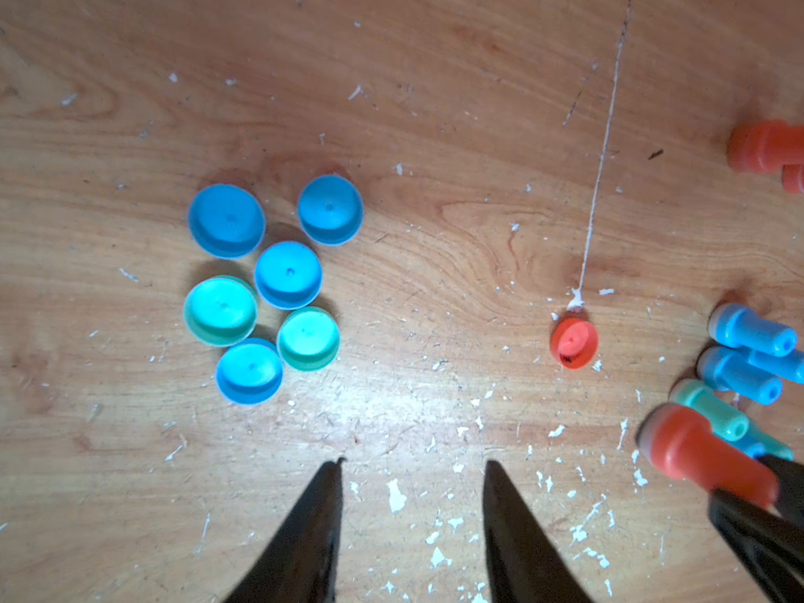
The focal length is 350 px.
Whether the blue cap at (226, 221) is to the gripper's right. (yes/no) no
Horizontal and vertical move so the jaws point at the red cap at (769, 144) (m)? right by 0.190 m / up by 0.064 m
my fingertips and the orange cap at (575, 336), less than 0.2 m apart? (yes/no) yes
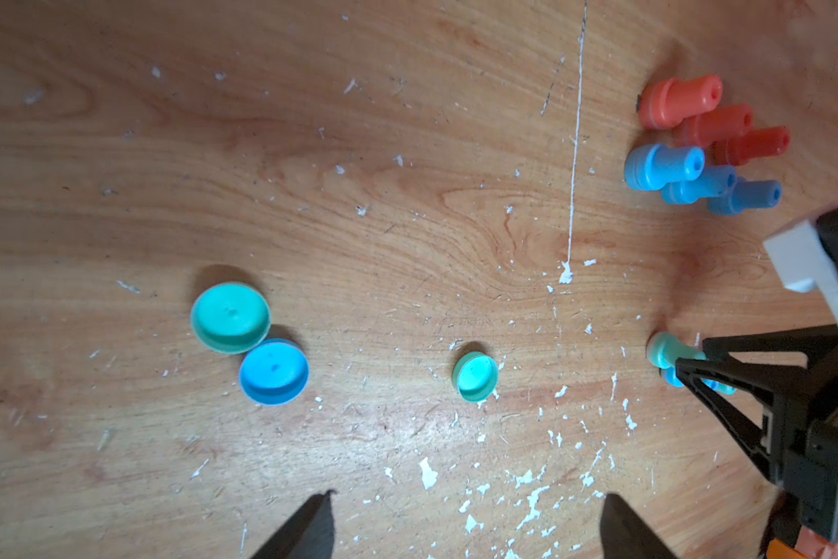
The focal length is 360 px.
Whether the blue cap at (274, 367) is to the gripper's right. (yes/no) no
Horizontal and vertical move so the jaws point at the teal cap at (232, 309) (m)? left by 0.093 m / up by 0.023 m
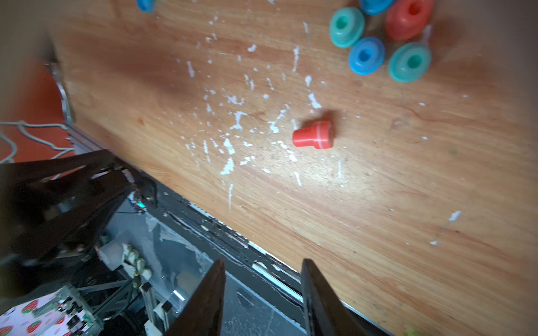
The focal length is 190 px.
Whether the red cap at (316, 135) is to the gripper's right. (yes/no) yes
